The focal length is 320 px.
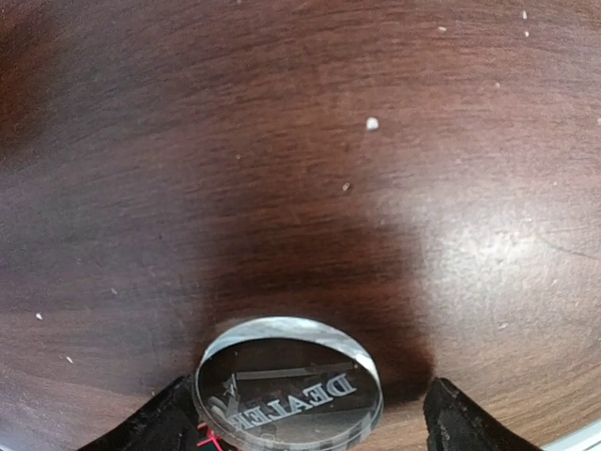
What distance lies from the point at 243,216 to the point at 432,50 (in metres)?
0.06

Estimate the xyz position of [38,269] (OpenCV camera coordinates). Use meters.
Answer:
(-0.101, 0.013, 0.088)

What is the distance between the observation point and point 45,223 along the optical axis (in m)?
0.08

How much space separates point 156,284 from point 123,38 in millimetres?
73

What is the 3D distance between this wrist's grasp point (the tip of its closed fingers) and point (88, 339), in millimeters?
85

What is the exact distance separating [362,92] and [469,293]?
64 mm

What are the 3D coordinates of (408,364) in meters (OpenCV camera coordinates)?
(0.032, 0.041, 0.092)

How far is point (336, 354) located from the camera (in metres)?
0.09

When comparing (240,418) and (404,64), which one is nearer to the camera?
(404,64)

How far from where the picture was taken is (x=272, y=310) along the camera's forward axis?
0.287 ft

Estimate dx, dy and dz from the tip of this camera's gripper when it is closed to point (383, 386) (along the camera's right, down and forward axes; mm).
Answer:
(24, -2, 2)

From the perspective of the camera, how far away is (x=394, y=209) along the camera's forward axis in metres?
0.08

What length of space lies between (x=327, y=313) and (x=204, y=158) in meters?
0.05

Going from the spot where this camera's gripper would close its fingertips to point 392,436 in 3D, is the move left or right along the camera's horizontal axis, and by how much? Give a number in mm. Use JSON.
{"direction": "right", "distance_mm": 32}

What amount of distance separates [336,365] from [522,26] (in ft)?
0.36

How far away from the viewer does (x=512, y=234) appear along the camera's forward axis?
3.09 inches

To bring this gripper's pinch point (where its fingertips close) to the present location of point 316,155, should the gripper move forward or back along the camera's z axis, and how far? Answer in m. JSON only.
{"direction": "back", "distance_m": 0.019}

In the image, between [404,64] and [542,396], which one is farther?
[542,396]

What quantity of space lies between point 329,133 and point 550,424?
0.17 meters

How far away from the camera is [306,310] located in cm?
8.7

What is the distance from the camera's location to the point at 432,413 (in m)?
0.09

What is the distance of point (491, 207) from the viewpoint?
0.251ft

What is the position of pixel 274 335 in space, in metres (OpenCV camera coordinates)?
(-0.009, 0.028, 0.084)

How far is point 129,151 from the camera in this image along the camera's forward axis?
0.247 ft
